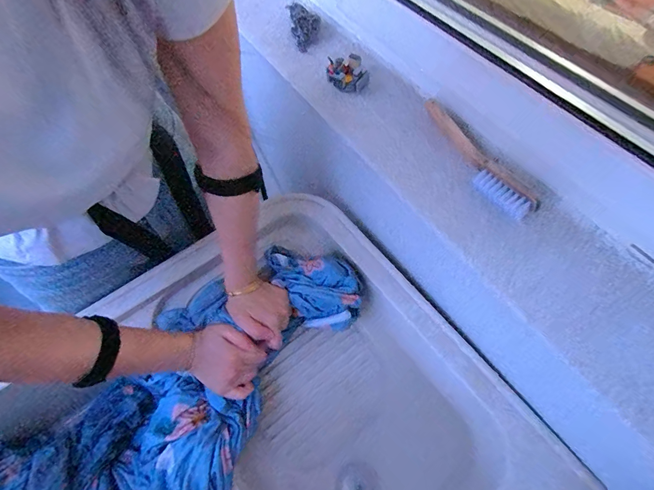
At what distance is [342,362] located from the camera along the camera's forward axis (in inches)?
23.38

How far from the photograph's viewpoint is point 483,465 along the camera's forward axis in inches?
20.01

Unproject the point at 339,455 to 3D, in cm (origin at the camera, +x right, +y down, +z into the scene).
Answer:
(2.0, 32.9, 55.2)

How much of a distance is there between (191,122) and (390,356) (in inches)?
18.06

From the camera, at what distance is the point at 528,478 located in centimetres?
41.8

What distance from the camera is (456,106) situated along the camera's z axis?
0.487 metres

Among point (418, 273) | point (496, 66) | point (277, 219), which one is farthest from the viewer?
point (277, 219)

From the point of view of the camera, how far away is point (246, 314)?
0.495 meters

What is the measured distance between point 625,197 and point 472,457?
0.403 metres

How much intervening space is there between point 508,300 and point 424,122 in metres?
0.276

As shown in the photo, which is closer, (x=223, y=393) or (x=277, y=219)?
(x=223, y=393)

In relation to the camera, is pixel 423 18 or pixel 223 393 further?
pixel 223 393

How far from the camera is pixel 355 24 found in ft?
1.856

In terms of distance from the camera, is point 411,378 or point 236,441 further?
point 411,378

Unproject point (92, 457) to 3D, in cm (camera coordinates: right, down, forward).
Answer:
(-37.8, 34.3, 57.0)

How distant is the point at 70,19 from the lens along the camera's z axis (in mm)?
202

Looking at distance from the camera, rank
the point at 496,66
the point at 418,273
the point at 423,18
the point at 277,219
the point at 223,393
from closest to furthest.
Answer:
the point at 496,66, the point at 423,18, the point at 223,393, the point at 418,273, the point at 277,219

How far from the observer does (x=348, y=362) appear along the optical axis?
0.595 metres

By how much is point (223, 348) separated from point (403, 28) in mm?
503

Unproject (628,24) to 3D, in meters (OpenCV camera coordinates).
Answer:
(1.069, -0.783, 1.253)

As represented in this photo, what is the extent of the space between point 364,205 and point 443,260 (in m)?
0.156

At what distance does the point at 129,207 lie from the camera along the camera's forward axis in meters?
0.450

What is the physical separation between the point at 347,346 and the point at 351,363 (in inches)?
1.15
